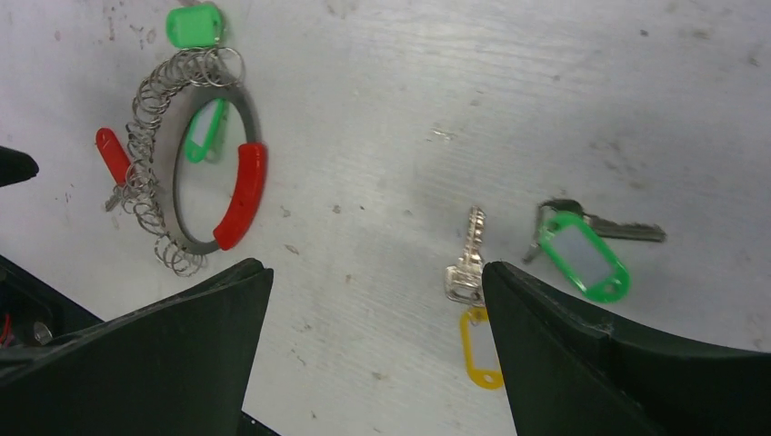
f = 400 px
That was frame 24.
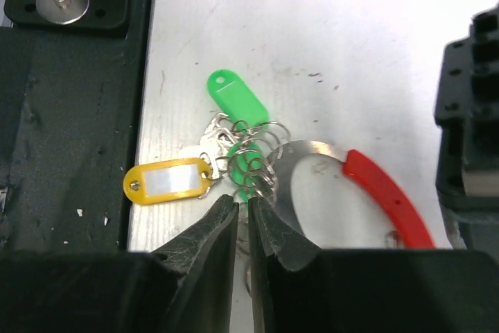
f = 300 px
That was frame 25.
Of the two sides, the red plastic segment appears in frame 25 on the right.
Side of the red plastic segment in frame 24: left.
